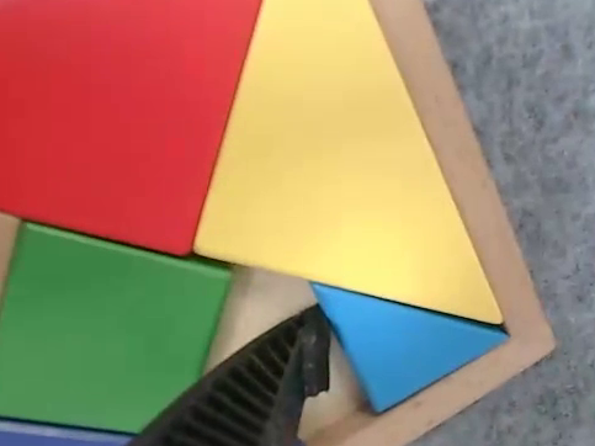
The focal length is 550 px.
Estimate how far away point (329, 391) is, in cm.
13.4
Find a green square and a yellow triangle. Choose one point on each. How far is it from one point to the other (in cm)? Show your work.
Green square: at (106, 323), depth: about 11.1 cm
Yellow triangle: at (330, 194), depth: about 12.0 cm
Difference in the image plane: about 5.1 cm
Depth difference = 12.0 - 11.1 = 0.9 cm
Total distance = sqrt(difference in the image plane^2 + depth difference^2) = sqrt(5.1^2 + 0.9^2) = 5.2 cm
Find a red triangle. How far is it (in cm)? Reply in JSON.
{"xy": [106, 63], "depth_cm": 10.3}
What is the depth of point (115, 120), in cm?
10.6
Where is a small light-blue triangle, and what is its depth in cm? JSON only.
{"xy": [402, 348], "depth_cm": 12.9}
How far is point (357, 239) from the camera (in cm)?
12.4
